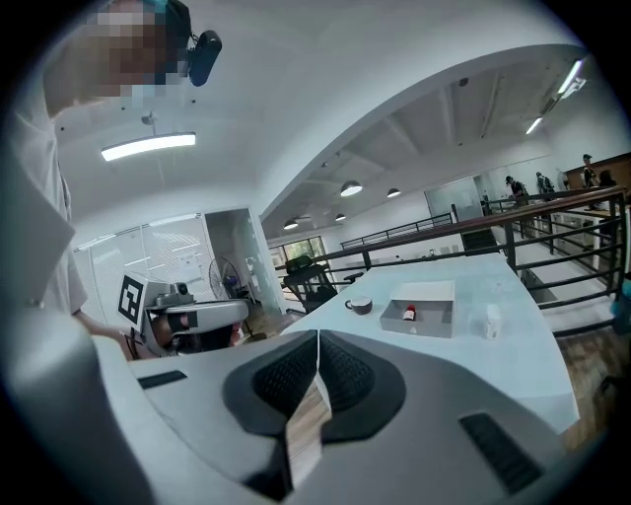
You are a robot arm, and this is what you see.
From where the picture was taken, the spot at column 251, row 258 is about 3.31 m away.
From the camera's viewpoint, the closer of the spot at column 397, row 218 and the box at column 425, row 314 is the box at column 425, row 314.
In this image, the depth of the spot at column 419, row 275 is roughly 0.84 m.
